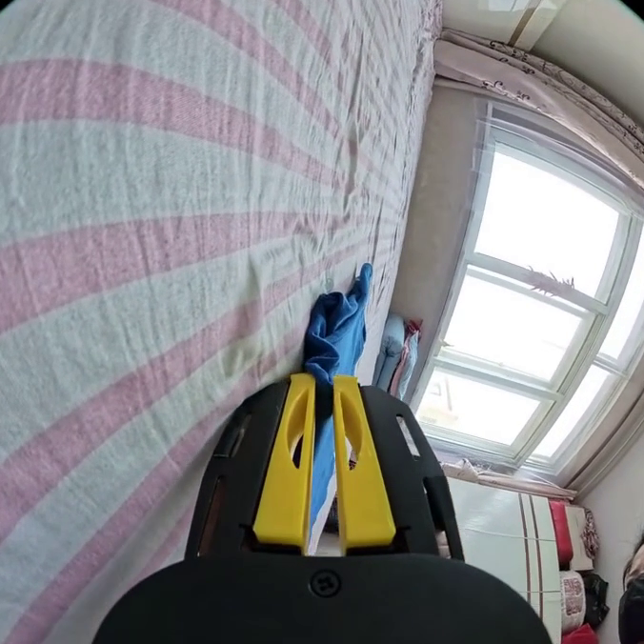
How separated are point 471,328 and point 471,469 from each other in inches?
57.50

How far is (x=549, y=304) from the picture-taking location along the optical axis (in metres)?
1.903

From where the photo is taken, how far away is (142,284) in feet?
0.208

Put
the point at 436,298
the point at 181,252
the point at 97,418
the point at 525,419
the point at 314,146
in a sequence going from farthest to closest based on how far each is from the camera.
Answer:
the point at 525,419
the point at 436,298
the point at 314,146
the point at 181,252
the point at 97,418

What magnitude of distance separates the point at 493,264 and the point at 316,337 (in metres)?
2.168

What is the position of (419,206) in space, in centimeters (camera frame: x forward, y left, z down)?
(174.3, -66.8, -82.5)

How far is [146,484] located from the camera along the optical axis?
6.8cm

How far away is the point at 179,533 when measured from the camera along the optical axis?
8.5 cm

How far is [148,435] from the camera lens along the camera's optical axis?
0.070 m

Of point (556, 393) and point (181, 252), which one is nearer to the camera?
point (181, 252)

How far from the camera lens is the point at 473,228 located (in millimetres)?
1721

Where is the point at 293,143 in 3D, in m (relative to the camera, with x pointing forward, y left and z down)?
(0.129, 0.014, -0.097)

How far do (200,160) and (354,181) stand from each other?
9.40 inches

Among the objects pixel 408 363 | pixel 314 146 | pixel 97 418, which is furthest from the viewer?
pixel 408 363

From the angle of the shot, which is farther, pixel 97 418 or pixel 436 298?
pixel 436 298

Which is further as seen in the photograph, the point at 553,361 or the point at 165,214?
the point at 553,361

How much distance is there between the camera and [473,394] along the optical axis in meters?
2.442

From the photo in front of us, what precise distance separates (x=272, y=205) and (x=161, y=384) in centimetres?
9.6

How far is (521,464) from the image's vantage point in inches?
94.51

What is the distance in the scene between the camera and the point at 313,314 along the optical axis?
0.235 m

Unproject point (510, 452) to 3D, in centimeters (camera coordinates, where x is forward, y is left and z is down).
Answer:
(251.4, -233.1, 145.7)

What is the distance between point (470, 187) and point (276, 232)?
6.605 ft

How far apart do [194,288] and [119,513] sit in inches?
3.14
